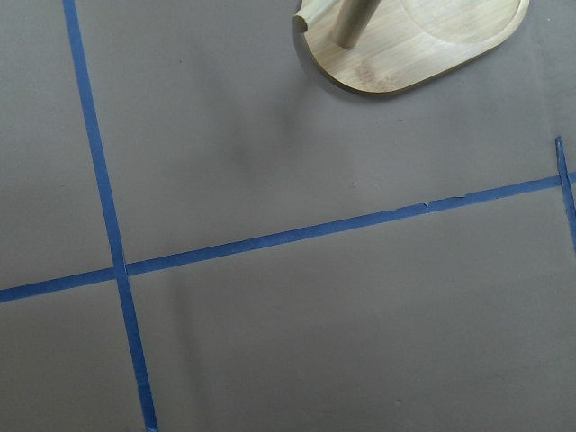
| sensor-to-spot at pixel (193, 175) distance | 13.9 in |
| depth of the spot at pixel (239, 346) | 13.8 in |
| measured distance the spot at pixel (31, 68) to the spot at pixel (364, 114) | 11.1 in |
